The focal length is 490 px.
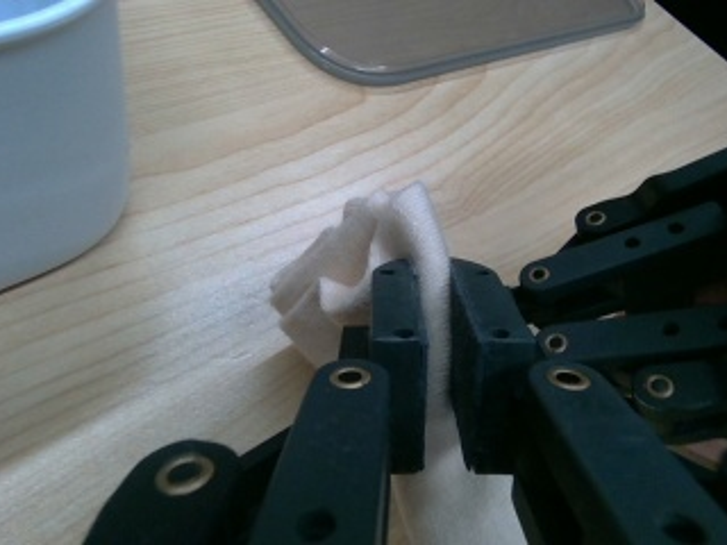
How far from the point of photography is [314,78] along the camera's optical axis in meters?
0.218

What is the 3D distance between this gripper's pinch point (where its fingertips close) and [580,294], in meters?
0.045

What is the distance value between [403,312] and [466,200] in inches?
5.52

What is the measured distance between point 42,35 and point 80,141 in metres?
0.030

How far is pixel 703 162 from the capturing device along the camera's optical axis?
4.76 inches

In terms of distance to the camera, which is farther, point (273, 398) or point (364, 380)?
point (273, 398)

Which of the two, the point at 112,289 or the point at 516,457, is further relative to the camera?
the point at 112,289

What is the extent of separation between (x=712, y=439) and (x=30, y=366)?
15.8 centimetres

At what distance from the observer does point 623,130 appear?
10.88 inches

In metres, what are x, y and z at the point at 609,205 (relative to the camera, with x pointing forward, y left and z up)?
(0.130, -0.066, 0.018)

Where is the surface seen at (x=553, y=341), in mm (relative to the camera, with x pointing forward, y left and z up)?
(108, -42, -15)

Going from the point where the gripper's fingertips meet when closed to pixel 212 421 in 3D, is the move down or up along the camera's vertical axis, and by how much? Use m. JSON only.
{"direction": "down", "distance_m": 0.032}

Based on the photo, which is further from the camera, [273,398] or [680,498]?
[273,398]

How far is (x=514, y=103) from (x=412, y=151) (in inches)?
3.19

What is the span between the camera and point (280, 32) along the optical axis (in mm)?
227

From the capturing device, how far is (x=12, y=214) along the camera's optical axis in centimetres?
11.2

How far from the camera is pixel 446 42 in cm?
26.3

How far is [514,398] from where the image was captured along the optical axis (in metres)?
0.070

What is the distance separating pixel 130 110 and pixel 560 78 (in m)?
0.232

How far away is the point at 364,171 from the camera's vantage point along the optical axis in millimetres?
197

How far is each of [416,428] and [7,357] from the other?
0.111 meters

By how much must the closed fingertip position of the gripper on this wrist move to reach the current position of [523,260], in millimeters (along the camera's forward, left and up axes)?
(85, -51, 13)

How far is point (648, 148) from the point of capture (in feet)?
0.900

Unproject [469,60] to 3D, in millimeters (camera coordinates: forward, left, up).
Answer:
(261, -57, 113)

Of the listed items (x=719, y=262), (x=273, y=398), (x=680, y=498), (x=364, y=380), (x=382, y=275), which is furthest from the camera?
(x=273, y=398)

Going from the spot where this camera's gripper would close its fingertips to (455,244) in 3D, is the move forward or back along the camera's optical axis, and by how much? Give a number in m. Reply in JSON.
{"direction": "forward", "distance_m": 0.078}

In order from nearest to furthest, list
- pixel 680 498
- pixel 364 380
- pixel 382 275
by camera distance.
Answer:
1. pixel 680 498
2. pixel 364 380
3. pixel 382 275
